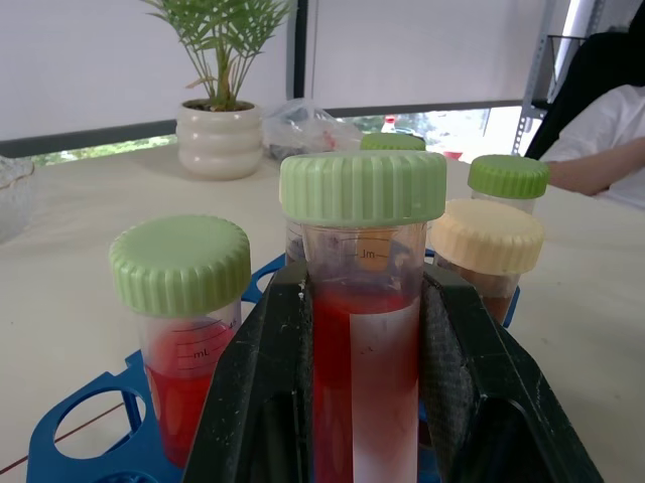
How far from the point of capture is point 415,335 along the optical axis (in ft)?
0.292

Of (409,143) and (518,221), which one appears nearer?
(518,221)

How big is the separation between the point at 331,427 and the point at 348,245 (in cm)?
4.3

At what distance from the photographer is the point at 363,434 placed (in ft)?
0.287

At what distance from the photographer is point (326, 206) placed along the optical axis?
0.074 metres

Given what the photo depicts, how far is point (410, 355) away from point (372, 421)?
17 millimetres

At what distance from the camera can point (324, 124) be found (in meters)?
0.643

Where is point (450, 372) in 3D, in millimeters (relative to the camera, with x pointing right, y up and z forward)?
(22, -22, 68)

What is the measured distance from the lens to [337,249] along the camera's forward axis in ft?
0.266

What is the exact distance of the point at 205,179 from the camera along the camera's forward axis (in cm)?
50.0

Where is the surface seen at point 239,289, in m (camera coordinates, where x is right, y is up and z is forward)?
(-0.019, -0.011, 0.092)

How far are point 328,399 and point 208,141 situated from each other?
1.404ft

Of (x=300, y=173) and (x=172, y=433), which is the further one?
(x=172, y=433)

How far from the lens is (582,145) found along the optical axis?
86.7 cm

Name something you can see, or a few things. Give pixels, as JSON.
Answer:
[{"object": "clear plastic red tube", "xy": [365, 352]}]

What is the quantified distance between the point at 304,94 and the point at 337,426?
1.103m

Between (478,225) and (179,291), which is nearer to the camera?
(179,291)

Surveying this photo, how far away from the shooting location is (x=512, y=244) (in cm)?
11.4
